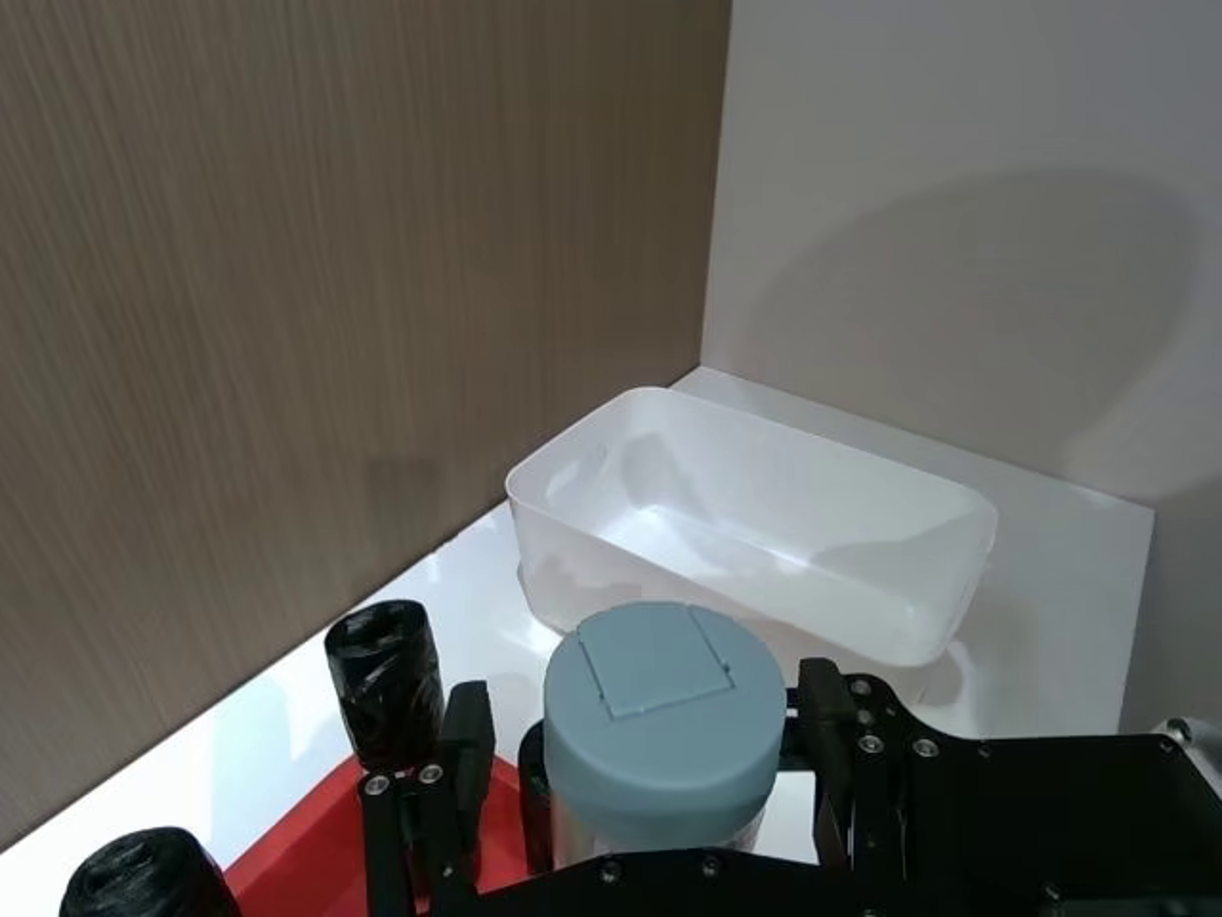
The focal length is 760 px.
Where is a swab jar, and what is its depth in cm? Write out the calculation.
Position in the image: (663, 717)
Opposite edges: (544, 740), (784, 718)
Span in the image = sqrt((784 - 544)^2 + (740 - 718)^2) = 241 px
True span ≈ 5.1 cm
Distance = focal length * true span / span in the image = 760 * 5.1 / 241 = 16.1 cm
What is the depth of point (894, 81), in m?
0.684
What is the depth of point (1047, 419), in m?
0.727
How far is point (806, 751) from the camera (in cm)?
16.4
